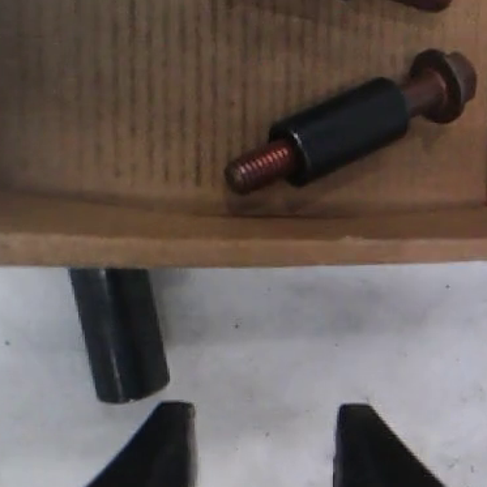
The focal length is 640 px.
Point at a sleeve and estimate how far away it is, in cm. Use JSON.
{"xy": [118, 336], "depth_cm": 14.8}
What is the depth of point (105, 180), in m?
0.154
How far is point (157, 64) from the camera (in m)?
0.157
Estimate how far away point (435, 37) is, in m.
0.188
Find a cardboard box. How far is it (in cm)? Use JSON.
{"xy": [278, 236], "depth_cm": 13.7}
